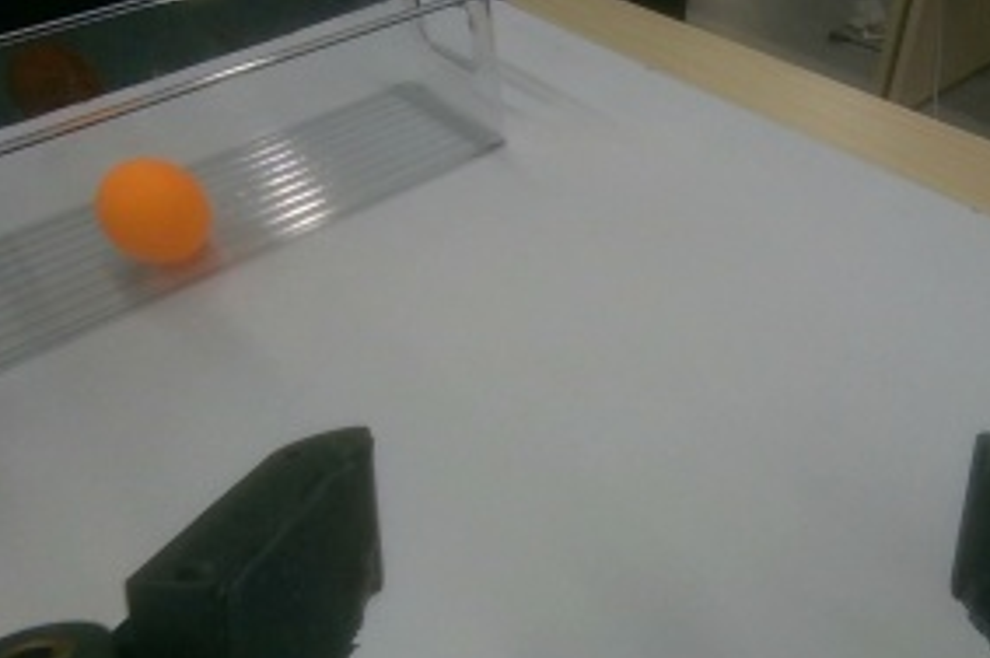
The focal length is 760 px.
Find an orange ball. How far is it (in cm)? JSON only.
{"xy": [152, 208], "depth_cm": 29.0}
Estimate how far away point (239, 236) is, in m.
0.321
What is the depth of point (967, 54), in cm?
176.2
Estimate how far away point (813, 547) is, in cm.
22.0
